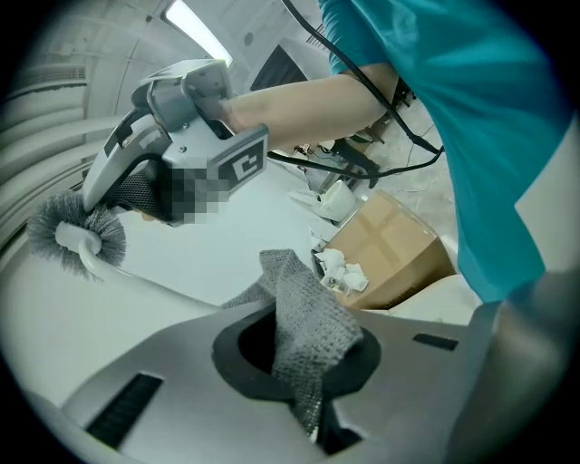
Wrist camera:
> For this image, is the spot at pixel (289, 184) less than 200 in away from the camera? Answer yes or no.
Yes
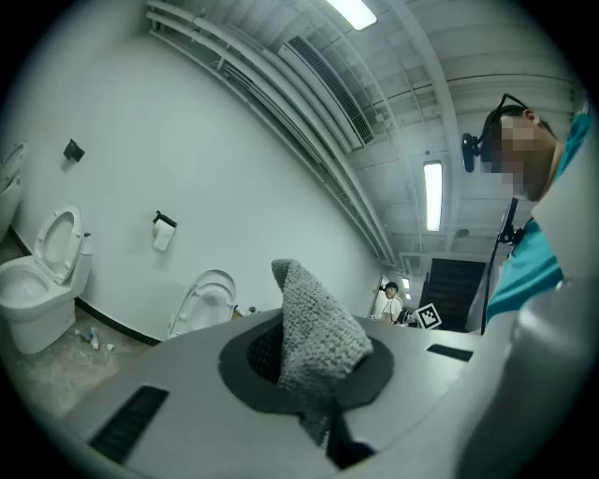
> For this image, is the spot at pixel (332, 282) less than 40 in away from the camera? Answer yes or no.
No
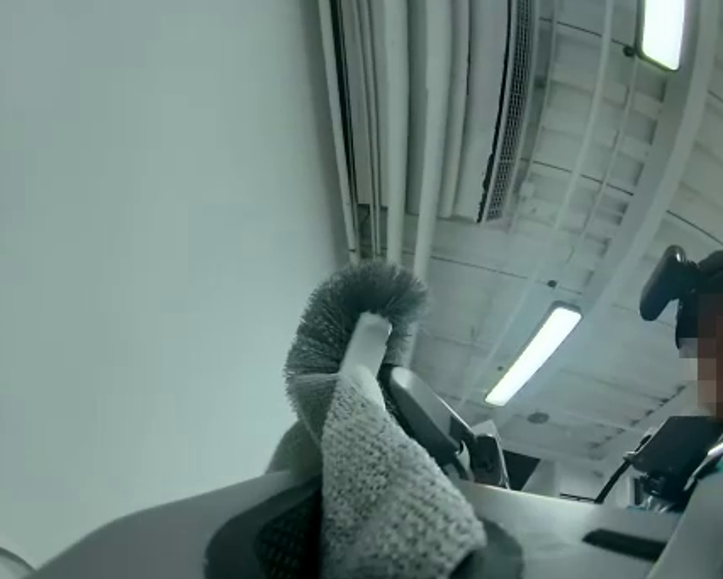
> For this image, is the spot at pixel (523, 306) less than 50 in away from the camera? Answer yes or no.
No
